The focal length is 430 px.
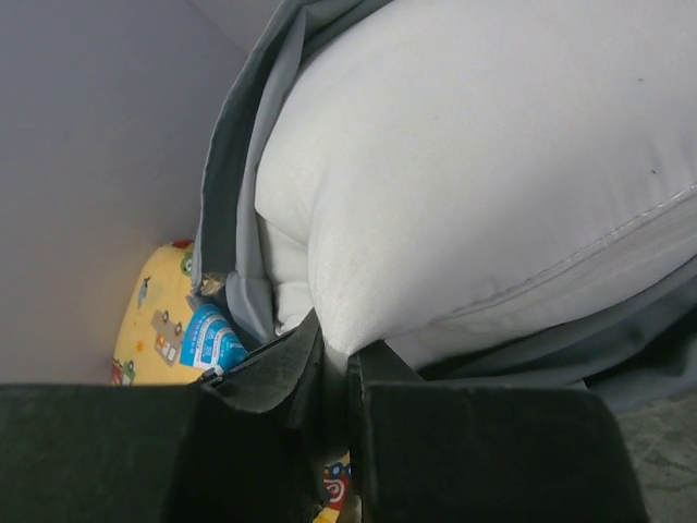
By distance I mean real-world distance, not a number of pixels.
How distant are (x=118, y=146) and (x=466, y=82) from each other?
0.71 meters

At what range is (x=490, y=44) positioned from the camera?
14.1cm

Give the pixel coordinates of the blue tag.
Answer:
[212,340]

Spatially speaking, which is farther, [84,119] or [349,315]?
[84,119]

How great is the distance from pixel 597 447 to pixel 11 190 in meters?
0.76

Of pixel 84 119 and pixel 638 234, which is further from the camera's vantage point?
pixel 84 119

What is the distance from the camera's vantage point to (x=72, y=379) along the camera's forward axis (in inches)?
26.77

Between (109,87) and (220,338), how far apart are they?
652mm

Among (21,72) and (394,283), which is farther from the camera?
(21,72)

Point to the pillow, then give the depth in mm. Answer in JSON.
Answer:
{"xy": [468, 174], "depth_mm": 125}

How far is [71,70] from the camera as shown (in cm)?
63.2

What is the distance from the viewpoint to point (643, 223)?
128 millimetres

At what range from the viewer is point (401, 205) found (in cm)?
12.5

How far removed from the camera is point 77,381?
0.69 meters

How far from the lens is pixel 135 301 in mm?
685

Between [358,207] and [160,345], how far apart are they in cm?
56.1

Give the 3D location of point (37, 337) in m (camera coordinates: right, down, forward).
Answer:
(-0.481, 0.117, 0.636)

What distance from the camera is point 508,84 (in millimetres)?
133

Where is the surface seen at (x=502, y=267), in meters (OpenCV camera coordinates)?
(0.043, 0.002, 0.125)
